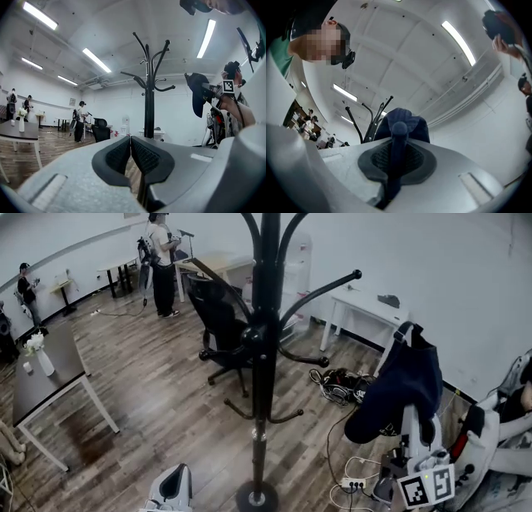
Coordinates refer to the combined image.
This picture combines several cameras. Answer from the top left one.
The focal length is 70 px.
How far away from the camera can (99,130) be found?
1215 millimetres

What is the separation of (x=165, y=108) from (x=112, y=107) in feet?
8.222

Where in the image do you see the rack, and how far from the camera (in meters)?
[149,102], 0.352 meters

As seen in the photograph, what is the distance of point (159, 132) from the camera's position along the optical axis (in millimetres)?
2068

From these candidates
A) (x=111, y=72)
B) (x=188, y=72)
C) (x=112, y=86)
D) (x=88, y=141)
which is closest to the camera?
(x=188, y=72)

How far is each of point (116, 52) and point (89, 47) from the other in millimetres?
1168

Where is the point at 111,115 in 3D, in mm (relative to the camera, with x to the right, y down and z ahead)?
(-1076, 455, 3361)

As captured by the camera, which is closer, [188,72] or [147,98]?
[147,98]

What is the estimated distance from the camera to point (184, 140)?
2141 mm

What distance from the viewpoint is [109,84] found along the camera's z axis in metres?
3.298

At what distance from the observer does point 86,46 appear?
174.8 cm

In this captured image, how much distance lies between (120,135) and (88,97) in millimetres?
3673

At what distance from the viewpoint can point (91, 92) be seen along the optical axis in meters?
4.265

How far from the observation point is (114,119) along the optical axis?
3.271 m

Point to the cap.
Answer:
(197, 95)

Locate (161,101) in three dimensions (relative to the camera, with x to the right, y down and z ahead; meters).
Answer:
(1.177, -0.205, 2.661)

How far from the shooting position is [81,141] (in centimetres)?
223.3

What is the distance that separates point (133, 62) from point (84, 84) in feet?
10.781

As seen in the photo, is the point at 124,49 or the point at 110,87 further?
the point at 110,87
